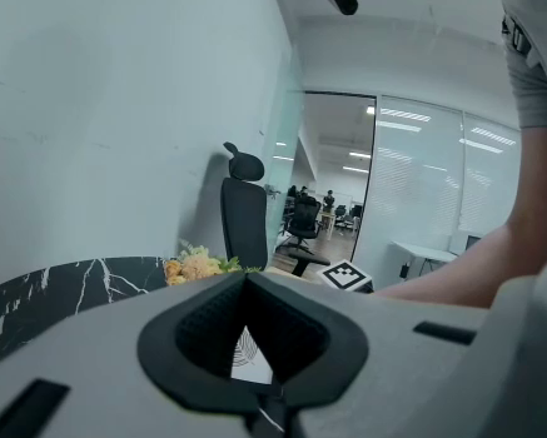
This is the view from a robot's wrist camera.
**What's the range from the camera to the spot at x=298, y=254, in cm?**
Estimated at 114.4 centimeters.

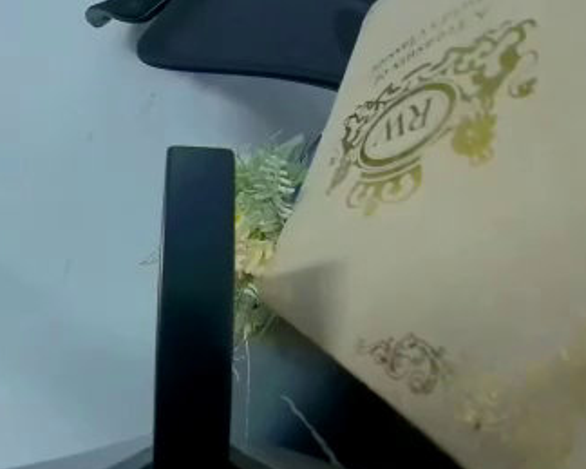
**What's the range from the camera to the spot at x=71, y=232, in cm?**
Estimated at 42.6 centimeters.

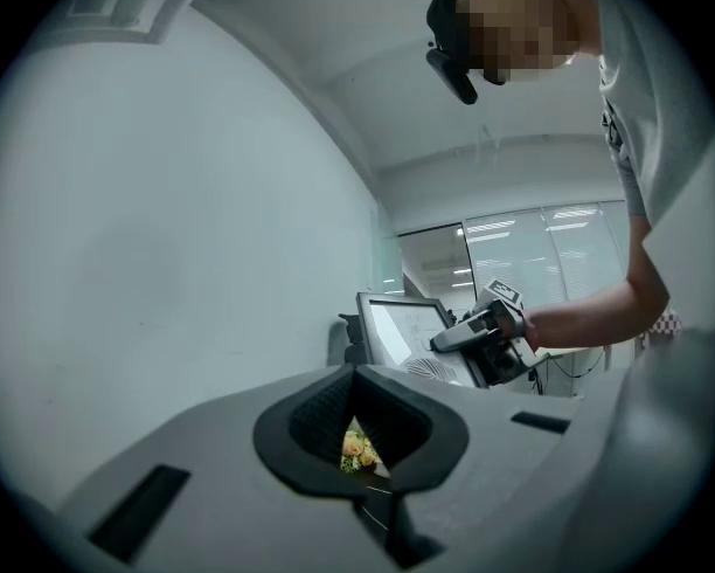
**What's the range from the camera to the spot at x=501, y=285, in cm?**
Estimated at 25.8 centimeters.

